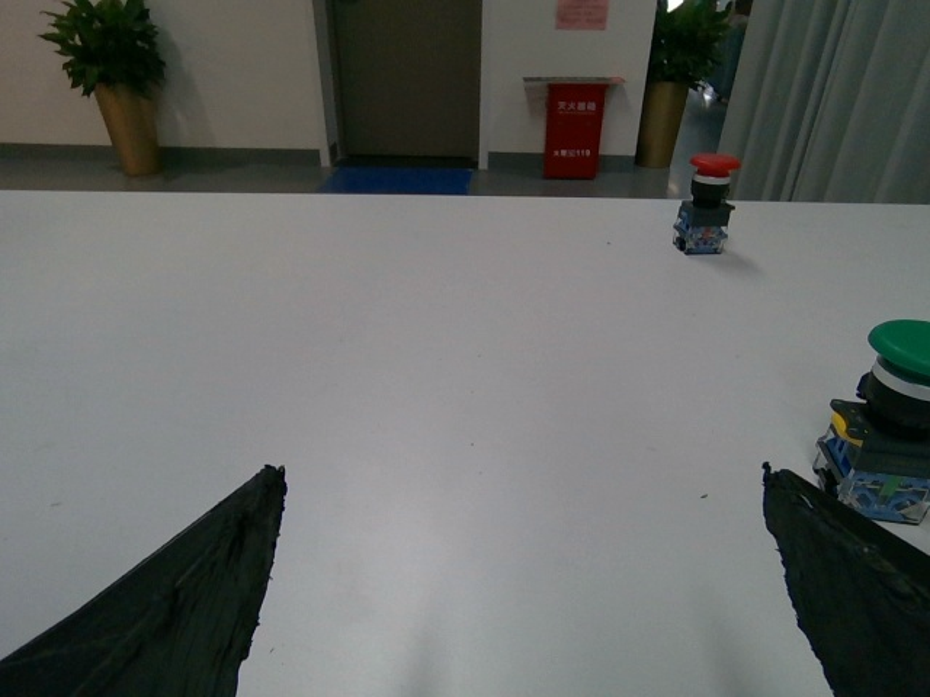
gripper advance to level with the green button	4.0 in
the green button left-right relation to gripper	right
